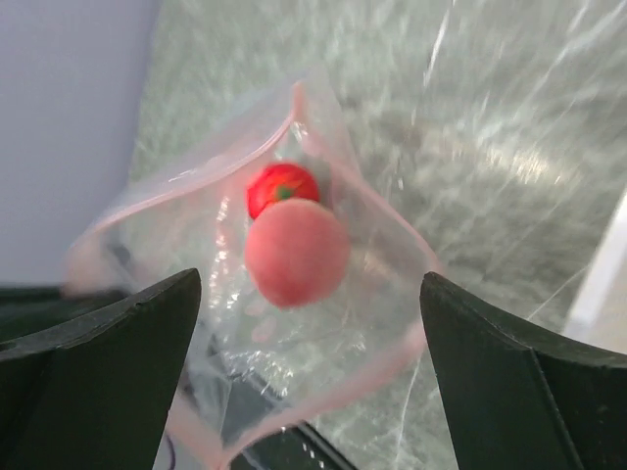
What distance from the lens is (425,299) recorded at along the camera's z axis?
140 mm

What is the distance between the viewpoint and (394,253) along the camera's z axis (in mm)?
328

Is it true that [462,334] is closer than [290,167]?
Yes

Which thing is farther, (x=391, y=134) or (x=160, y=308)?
(x=391, y=134)

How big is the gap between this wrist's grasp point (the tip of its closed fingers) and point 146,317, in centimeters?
6.1

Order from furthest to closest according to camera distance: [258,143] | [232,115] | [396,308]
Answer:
1. [232,115]
2. [258,143]
3. [396,308]

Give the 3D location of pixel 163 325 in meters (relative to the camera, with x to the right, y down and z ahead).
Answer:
(-0.049, 0.029, 0.118)

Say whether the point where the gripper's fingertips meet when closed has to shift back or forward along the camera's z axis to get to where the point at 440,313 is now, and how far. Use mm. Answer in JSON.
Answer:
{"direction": "back", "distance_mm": 27}

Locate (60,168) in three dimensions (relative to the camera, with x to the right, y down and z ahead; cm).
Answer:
(-42.5, -10.4, 62.0)

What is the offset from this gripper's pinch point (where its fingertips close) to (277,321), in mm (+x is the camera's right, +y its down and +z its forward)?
(-41, 77, 264)

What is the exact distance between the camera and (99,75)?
2.010 ft

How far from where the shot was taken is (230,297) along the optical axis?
458 millimetres

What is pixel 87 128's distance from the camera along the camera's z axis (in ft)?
2.06

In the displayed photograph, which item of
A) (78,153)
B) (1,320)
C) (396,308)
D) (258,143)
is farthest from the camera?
(78,153)

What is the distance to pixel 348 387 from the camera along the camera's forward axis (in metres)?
0.36

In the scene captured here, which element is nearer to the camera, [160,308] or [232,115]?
[160,308]

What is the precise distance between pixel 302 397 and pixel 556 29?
0.38 m

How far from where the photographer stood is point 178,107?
561 millimetres

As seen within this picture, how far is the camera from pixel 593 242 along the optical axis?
9.37 inches

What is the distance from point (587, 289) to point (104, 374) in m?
0.18

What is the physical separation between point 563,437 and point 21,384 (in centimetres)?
9.0

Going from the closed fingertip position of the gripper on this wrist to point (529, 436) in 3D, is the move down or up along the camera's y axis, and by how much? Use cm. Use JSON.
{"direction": "down", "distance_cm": 1.9}

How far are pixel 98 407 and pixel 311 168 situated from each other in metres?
0.32

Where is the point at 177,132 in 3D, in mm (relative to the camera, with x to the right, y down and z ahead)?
(-210, -147, 562)

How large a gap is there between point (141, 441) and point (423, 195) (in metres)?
0.26

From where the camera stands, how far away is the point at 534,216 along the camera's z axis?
26.0 centimetres

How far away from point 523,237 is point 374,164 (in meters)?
0.14
